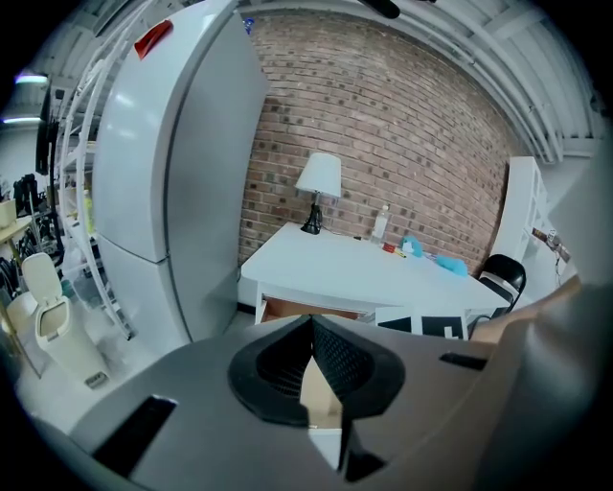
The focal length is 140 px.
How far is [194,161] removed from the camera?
335mm

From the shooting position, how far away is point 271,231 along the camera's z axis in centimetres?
86.4

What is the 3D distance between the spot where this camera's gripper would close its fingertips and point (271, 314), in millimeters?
398

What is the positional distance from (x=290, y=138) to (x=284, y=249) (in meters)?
0.654

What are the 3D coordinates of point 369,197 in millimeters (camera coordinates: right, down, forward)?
(355, -261, 780)

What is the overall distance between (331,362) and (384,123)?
3.428 feet

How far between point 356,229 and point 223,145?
78.5cm

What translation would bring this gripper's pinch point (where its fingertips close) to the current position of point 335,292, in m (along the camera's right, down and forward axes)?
(0.049, 0.048, 0.172)

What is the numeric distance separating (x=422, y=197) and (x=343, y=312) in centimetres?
88.2

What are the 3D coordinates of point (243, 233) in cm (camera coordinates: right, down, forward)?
(-40.6, -5.5, 87.4)

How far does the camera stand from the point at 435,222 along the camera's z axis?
31.48 inches

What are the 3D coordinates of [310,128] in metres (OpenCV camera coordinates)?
(0.017, -0.624, 0.679)

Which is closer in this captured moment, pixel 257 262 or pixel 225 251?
pixel 257 262

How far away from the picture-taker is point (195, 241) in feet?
1.447

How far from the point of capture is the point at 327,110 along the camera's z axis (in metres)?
0.640

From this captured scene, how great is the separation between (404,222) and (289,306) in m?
0.845

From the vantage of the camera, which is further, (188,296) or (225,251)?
(225,251)

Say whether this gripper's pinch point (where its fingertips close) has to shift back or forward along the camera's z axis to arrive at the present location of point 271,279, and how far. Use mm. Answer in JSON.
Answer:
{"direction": "forward", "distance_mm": 165}

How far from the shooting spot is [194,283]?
465mm

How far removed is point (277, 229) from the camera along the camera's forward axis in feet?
2.823

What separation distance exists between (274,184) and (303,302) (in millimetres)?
666

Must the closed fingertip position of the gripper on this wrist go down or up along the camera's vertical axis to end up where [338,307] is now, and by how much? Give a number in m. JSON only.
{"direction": "down", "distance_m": 0.118}

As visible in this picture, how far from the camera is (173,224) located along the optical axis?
12.76 inches

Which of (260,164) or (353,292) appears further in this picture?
(260,164)

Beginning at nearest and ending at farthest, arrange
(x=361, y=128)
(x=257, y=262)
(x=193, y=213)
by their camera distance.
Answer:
1. (x=257, y=262)
2. (x=193, y=213)
3. (x=361, y=128)

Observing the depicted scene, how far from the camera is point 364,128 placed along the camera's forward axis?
0.660 m

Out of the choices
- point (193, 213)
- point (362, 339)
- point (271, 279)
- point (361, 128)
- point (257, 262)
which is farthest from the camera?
point (361, 128)
